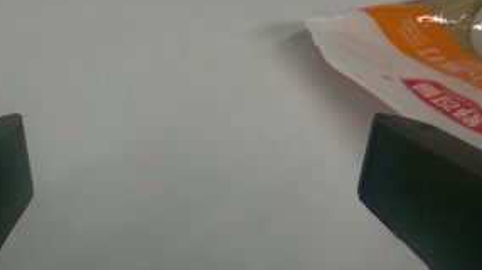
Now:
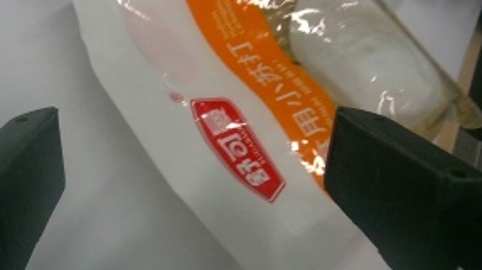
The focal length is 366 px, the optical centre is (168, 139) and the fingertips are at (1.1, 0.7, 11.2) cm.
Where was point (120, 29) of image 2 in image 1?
[334, 43]
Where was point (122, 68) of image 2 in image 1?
[344, 62]
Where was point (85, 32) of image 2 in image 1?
[317, 43]
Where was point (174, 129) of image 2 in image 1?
[394, 92]
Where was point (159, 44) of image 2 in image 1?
[364, 51]
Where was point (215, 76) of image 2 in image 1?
[413, 68]
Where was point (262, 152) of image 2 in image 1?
[475, 104]
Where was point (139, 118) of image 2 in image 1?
[367, 87]
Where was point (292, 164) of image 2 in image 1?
out of view
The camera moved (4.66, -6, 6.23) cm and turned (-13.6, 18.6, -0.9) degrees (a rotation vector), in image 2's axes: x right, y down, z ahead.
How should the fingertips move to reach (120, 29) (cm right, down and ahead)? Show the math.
Same point in image 1: (334, 43)
Lens distortion: small
Without the rotation = (334, 43) rotated by (13.6, -18.6, 0.9) degrees = (215, -43)
Disparity in x = 215 − 120 = 95 px
Pixels from centre = 215 − 168 = 47 px
Depth = (focal length × move right − pixels from centre × move ahead) / disparity = (366 × 4.66 − 47 × 6.23) / 95 = (1705.56 − 292.81) / 95 = 1412.75 / 95 = 14.9 cm
Right of the camera = (x − centre x) × depth / focal length = (120 − 168) × 14.9 / 366 = -2.0 cm
Down from the camera = (y − centre y) × depth / focal length = (29 − 139) × 14.9 / 366 = -4.5 cm
Offset = (right, down, depth) − fingertips = (-2.0, -4.5, 14.9) − (1.1, 0.7, 11.2) = (-3.1, -5.2, 3.7) cm
Would the fingertips close on that exact spot? no
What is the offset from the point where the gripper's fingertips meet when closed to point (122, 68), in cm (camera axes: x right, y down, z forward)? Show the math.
Same point in image 1: (344, 62)
Lens distortion: small
Without the rotation = (344, 62) rotated by (13.6, -18.6, 0.9) degrees = (223, -21)
Disparity in x = 223 − 122 = 101 px
Pixels from centre = 223 − 168 = 55 px
Depth = (focal length × move right − pixels from centre × move ahead) / disparity = (366 × 4.66 − 55 × 6.23) / 101 = (1705.56 − 342.65) / 101 = 1362.91 / 101 = 13.5 cm
Right of the camera = (x − centre x) × depth / focal length = (122 − 168) × 13.5 / 366 = -1.7 cm
Down from the camera = (y − centre y) × depth / focal length = (68 − 139) × 13.5 / 366 = -2.6 cm
Offset = (right, down, depth) − fingertips = (-1.7, -2.6, 13.5) − (1.1, 0.7, 11.2) = (-2.8, -3.3, 2.3) cm
Would the fingertips close on that exact spot? no
